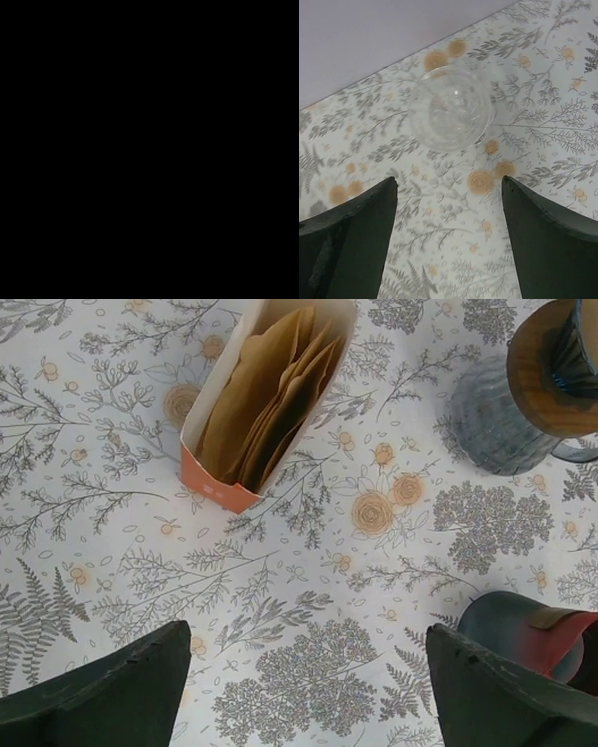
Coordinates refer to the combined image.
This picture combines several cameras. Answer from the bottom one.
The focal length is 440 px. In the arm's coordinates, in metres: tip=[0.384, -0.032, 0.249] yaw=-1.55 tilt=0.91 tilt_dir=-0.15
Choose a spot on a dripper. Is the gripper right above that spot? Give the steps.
Dripper: pixel (537, 384)
Where the gripper would land: (251, 604)
Error right in the image: about 0.192 m
Error up in the image: about 0.162 m
Image right, in the arm's axes = (cos(yaw), sin(yaw)) = (cos(-1.55), sin(-1.55)) = (0.021, -1.000)
Image up, in the arm's axes = (-sin(yaw), cos(yaw)) = (1.000, 0.021)
Move = error right * image right + error up * image up = 0.192 * (0.021, -1.000) + 0.162 * (1.000, 0.021) = (0.166, -0.189) m
Goal = tip + move = (0.384, -0.032) + (0.166, -0.189) = (0.550, -0.221) m
Distance to move = sqrt(0.166^2 + (-0.189)^2) = 0.252 m
Lined up (within 0.02 m)? 0.252 >= 0.02, so no
